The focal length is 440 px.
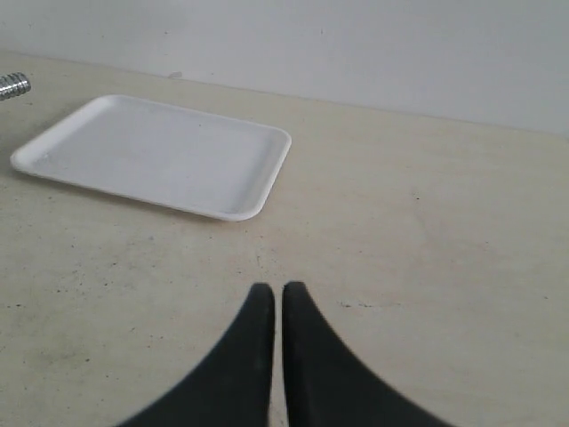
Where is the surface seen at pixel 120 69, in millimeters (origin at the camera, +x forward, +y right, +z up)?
(683, -252, 192)

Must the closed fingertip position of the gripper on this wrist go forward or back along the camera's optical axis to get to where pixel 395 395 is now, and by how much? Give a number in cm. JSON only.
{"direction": "back", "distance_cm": 5.3}

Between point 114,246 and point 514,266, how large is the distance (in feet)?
1.18

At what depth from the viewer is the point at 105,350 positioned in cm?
29.4

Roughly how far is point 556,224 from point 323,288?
0.946 ft

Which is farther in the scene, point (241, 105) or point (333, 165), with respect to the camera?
point (241, 105)

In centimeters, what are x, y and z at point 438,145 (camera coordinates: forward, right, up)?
(59.8, 21.1, 6.5)

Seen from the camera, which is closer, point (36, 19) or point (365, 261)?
point (365, 261)

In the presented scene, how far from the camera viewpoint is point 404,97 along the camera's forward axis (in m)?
0.66

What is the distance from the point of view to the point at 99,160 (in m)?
0.47

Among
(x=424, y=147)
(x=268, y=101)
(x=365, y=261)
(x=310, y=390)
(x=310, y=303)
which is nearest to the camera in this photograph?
(x=310, y=390)

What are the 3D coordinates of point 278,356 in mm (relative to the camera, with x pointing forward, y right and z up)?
(100, -1, -37)

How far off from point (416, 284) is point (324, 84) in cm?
37.7

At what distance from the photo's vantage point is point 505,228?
459mm

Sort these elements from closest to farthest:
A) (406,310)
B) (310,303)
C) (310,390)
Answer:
(310,390) < (310,303) < (406,310)

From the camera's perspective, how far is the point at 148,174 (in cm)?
46.3

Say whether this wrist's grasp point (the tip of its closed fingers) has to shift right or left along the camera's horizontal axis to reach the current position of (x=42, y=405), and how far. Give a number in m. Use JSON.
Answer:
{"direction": "left", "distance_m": 0.141}

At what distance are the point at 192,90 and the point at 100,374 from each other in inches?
18.21

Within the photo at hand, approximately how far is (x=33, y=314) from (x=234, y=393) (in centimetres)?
30.0

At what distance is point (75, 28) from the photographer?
663 mm

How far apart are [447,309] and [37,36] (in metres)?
0.69

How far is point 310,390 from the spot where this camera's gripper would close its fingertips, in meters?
0.05

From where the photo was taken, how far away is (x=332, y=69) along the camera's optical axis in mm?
647

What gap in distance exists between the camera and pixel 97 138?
510mm

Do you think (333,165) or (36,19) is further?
(36,19)

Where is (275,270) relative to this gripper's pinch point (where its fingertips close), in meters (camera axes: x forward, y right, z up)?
(0.250, -0.006, -0.033)

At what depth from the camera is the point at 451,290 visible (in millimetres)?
376
